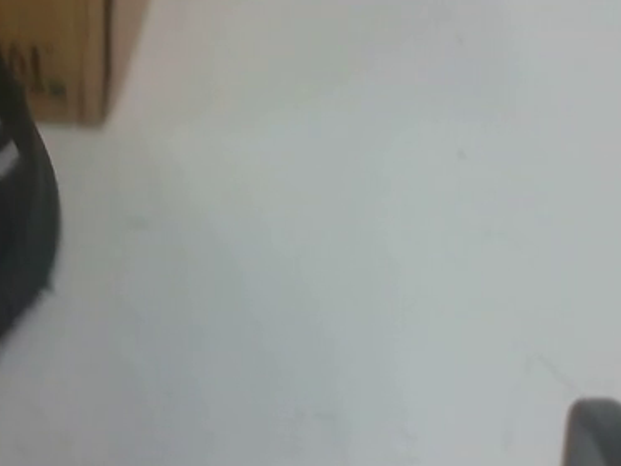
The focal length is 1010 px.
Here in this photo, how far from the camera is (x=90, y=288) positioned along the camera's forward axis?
266 mm

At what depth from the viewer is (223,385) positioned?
24.4cm

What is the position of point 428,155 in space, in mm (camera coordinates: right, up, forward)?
(39, 25, 336)

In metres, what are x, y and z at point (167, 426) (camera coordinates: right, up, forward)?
(-0.033, -0.045, 0.231)

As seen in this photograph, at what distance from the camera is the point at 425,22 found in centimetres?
41.5

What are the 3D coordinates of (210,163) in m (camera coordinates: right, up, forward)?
(-0.032, 0.022, 0.320)

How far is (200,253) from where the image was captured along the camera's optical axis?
28.3cm

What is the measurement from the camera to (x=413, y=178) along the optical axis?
325mm

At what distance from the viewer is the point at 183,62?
0.370 meters

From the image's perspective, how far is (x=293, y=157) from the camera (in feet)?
1.073

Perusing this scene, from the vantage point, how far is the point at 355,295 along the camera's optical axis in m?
0.276

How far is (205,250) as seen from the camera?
0.933 feet
